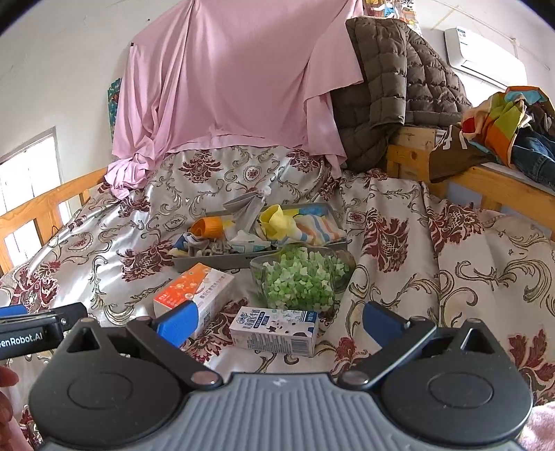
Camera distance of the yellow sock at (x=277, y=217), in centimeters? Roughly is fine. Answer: Maybe 44 cm.
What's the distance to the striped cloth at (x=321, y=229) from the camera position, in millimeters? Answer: Close to 487 mm.
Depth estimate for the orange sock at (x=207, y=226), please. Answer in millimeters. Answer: It's roughly 514 mm from the lens.
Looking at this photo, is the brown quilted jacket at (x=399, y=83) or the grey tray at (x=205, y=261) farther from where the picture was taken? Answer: It's the brown quilted jacket.
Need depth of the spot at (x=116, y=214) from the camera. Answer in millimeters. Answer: About 624 mm.
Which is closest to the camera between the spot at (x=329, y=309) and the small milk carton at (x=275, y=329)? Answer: The small milk carton at (x=275, y=329), by the look of it.
